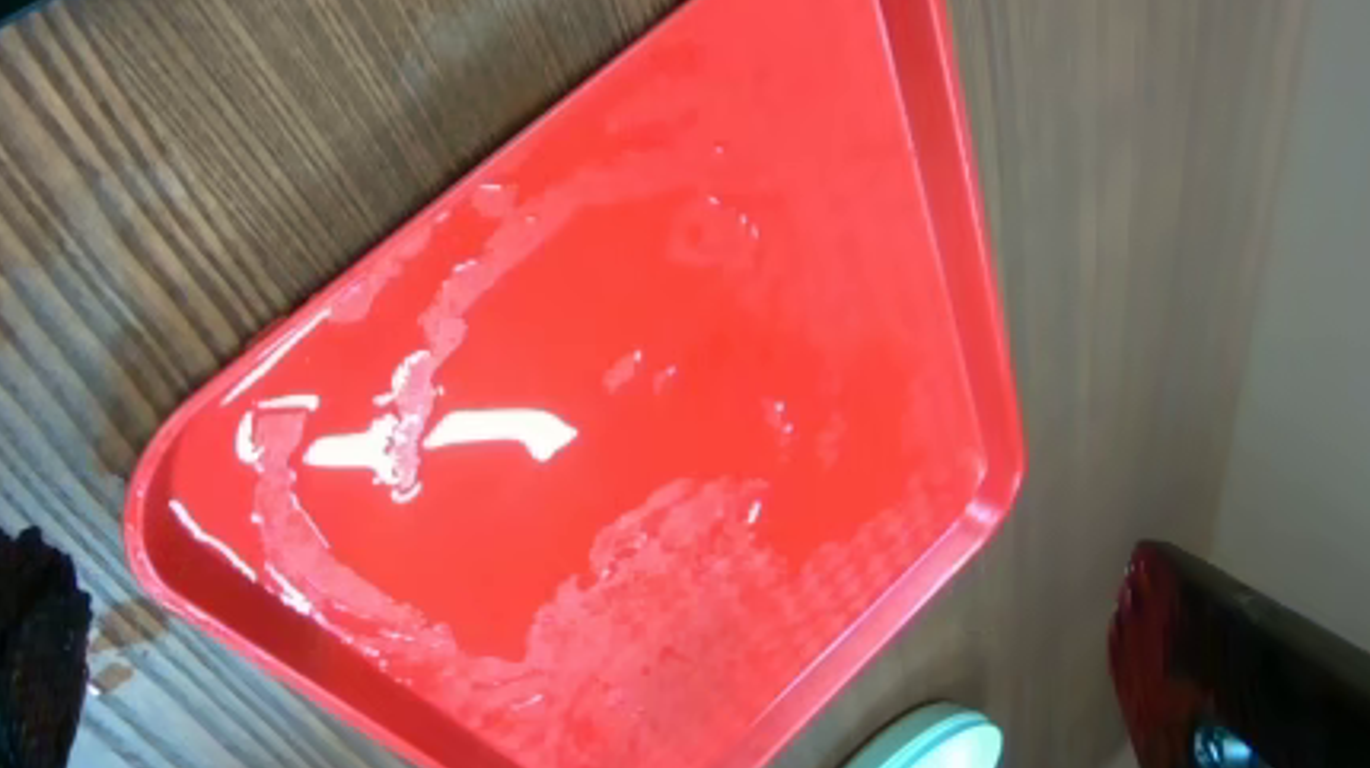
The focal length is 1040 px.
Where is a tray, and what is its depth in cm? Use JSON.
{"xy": [578, 485], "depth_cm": 37.2}
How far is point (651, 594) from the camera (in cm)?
42.9
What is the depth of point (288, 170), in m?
0.260
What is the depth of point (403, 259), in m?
0.288
